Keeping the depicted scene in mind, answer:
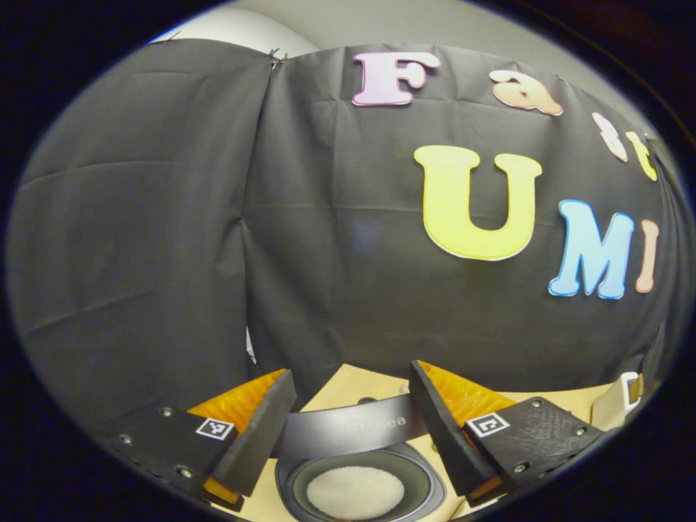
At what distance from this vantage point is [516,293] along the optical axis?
49.8 cm

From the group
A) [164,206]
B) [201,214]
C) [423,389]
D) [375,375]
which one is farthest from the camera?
[375,375]

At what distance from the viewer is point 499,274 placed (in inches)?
19.99

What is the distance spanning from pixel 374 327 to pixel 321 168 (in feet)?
1.775

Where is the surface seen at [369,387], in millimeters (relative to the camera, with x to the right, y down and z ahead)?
(62, 419, 581)

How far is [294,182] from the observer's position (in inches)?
24.92

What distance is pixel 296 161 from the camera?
2.054 ft

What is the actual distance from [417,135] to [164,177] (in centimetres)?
70.1

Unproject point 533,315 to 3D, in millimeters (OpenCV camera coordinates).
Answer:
(531, 171, 485)

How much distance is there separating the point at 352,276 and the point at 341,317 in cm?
14.7

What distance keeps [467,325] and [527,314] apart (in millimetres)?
190

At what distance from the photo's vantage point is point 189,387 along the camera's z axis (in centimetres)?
53.0

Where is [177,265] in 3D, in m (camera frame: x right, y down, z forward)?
(-0.483, 0.012, 0.525)

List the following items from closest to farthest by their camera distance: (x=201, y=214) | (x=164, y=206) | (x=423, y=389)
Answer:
(x=423, y=389) < (x=164, y=206) < (x=201, y=214)

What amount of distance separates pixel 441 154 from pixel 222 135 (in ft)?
2.153

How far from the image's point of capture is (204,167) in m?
0.542

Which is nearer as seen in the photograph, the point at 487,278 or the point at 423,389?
the point at 423,389

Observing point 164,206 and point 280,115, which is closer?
point 164,206

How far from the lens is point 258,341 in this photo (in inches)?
31.07

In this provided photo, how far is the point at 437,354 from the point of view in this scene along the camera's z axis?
0.596 meters

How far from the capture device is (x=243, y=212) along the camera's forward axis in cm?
69.9

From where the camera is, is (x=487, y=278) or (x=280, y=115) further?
(x=280, y=115)

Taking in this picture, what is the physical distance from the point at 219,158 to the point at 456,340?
94.2cm
